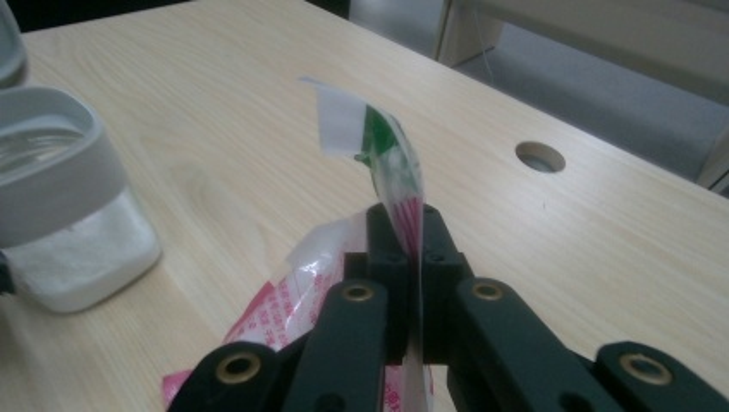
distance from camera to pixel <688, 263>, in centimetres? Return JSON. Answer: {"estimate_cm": 29.1}
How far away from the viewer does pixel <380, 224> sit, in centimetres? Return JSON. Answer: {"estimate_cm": 9.6}
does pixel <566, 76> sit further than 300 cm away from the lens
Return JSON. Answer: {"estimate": false}
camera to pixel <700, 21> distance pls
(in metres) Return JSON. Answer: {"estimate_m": 1.073}
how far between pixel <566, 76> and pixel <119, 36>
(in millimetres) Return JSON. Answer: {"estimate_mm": 1889}
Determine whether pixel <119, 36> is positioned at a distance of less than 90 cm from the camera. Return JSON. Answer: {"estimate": true}
